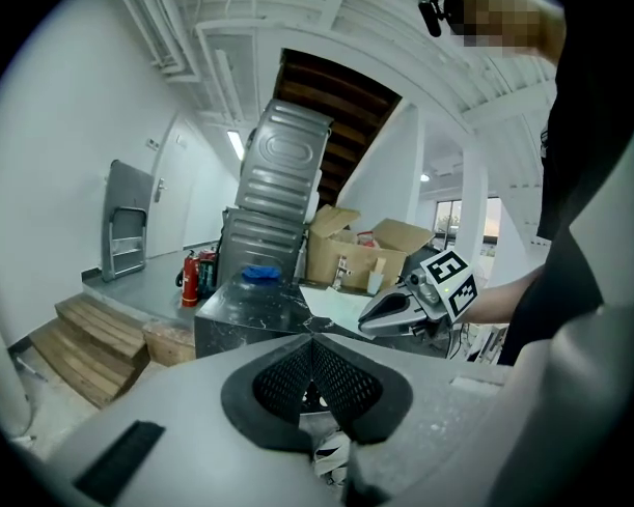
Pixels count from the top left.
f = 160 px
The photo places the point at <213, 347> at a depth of two hundred eighty-four millimetres.
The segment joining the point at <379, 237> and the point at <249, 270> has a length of one thousand sixty-five millimetres.
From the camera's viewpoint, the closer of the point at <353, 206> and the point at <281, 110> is the point at <281, 110>.
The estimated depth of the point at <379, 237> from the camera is one thousand two hundred eighty-four millimetres.
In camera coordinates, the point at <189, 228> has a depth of two thousand five hundred ninety-three millimetres.
